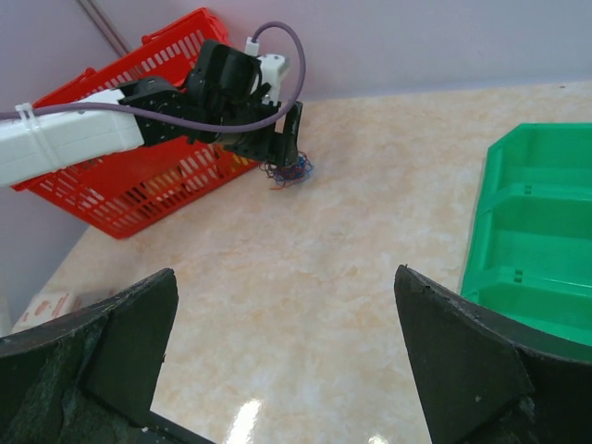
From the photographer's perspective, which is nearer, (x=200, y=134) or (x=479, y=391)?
(x=479, y=391)

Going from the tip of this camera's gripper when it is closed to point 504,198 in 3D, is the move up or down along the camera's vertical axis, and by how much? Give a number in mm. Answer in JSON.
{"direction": "up", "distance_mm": 54}

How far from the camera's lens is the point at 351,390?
44.8cm

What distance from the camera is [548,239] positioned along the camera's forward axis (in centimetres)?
47.1

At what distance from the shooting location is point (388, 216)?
583 millimetres

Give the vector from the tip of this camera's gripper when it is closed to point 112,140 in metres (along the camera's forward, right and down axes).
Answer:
(0.241, -0.195, -0.112)

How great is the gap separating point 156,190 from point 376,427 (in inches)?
22.38

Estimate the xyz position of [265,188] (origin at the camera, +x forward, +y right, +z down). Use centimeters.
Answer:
(72.8, -6.2, -7.4)

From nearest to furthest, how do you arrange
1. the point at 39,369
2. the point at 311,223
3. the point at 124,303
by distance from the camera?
the point at 39,369 → the point at 124,303 → the point at 311,223

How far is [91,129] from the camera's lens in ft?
1.234

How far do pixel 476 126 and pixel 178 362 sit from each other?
2.085 ft

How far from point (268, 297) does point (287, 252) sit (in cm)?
8.4

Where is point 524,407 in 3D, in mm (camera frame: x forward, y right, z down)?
(68, 43, 35)

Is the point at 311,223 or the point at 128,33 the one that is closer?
the point at 311,223

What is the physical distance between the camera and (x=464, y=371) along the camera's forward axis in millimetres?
91

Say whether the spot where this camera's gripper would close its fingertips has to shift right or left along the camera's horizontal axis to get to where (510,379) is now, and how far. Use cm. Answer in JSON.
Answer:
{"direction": "right", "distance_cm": 4.7}

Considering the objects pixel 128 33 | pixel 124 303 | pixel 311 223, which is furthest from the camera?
pixel 128 33

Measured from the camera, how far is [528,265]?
461mm

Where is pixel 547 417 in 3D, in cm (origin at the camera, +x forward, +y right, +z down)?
(6.3, 4.4, 3.4)

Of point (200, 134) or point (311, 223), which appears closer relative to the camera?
point (200, 134)

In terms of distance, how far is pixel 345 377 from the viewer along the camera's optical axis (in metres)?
0.460

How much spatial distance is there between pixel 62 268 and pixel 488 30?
977 mm

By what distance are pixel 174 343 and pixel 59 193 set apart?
342 millimetres

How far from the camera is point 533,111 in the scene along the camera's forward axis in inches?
23.94

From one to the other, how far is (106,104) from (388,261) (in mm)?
411

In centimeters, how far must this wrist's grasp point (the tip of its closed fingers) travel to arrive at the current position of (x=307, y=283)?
42.0

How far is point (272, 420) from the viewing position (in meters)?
0.459
